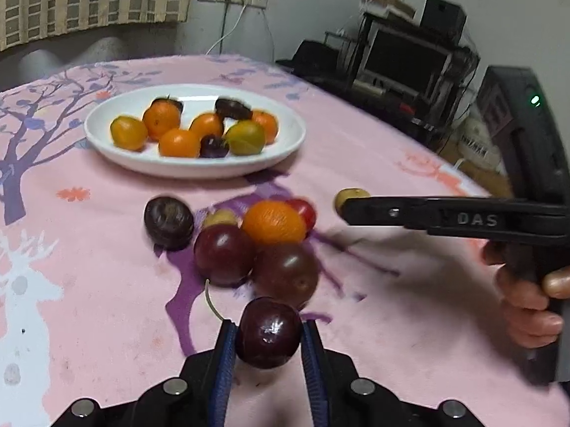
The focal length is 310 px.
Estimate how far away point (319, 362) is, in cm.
9.1
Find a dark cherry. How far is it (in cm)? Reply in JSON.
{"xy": [212, 146], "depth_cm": 27.3}
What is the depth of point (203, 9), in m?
0.907
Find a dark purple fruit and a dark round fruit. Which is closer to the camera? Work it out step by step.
Dark purple fruit: at (223, 247), depth ≈ 17.8 cm
Dark round fruit: at (270, 327), depth ≈ 12.3 cm
Depths: 12.3 < 17.8
Closer: dark round fruit
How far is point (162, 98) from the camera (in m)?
0.341
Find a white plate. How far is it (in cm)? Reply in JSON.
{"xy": [198, 99], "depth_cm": 39.9}
